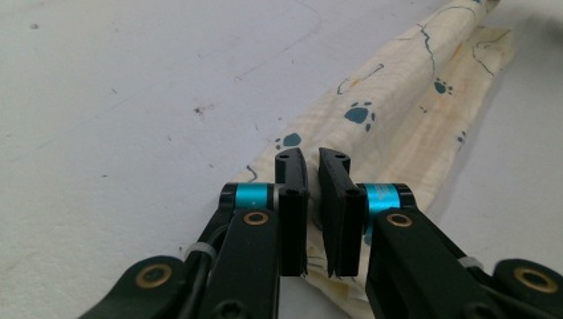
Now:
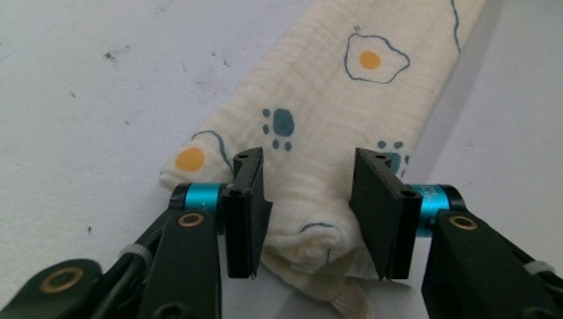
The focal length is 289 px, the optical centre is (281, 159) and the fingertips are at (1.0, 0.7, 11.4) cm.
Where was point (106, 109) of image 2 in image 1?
[195, 153]
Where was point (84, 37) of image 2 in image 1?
[179, 94]
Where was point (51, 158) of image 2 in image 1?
[151, 187]
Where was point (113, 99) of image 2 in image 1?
[200, 145]
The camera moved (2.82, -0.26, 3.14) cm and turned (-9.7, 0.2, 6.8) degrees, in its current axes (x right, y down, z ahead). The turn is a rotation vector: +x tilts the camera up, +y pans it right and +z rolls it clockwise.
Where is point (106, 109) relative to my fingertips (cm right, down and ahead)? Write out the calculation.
Same point in image 1: (195, 153)
Lens distortion: small
Without the rotation = (195, 153) rotated by (9.7, -0.2, -6.8) degrees = (190, 114)
Shift in x = 190 − 106 = 84 px
Pixels from centre = 190 − 281 = -91 px
Depth = (focal length × move right − pixels from centre × move ahead) ÷ shift = (289 × 2.82 − (-91) × 3.14) ÷ 84 = (814.98 − (-285.74)) ÷ 84 = 1100.72 ÷ 84 = 13.1 cm
Right of the camera = (x − centre x) × depth ÷ focal length = (106 − 281) × 13.1 ÷ 289 = -7.9 cm
Down from the camera = (y − centre y) × depth ÷ focal length = (109 − 159) × 13.1 ÷ 289 = -2.3 cm
Offset = (right, down, depth) − fingertips = (-7.9, -2.3, 13.1) − (1.0, 0.7, 11.4) = (-8.9, -3.0, 1.7) cm
Is that point where the fingertips would close? no
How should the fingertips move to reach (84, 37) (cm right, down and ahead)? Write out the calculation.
Same point in image 1: (179, 94)
Lens distortion: small
Without the rotation = (179, 94) rotated by (9.7, -0.2, -6.8) degrees = (162, 54)
Shift in x = 162 − 84 = 78 px
Pixels from centre = 162 − 281 = -119 px
Depth = (focal length × move right − pixels from centre × move ahead) ÷ shift = (289 × 2.82 − (-119) × 3.14) ÷ 78 = (814.98 − (-373.66)) ÷ 78 = 1188.64 ÷ 78 = 15.2 cm
Right of the camera ≈ -10.5 cm
Down from the camera ≈ -6.5 cm
Offset = (right, down, depth) − fingertips = (-10.5, -6.5, 15.2) − (1.0, 0.7, 11.4) = (-11.5, -7.2, 3.8) cm
Is that point where the fingertips would close? no
